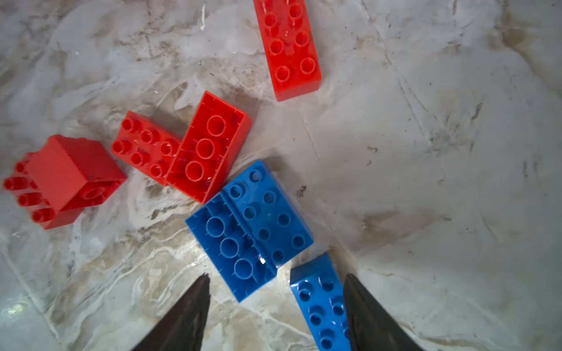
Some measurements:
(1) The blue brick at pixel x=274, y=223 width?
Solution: 35 mm.
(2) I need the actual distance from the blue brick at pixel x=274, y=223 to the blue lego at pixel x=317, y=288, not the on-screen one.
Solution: 50 mm.
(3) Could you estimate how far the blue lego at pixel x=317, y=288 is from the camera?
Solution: 132 mm.
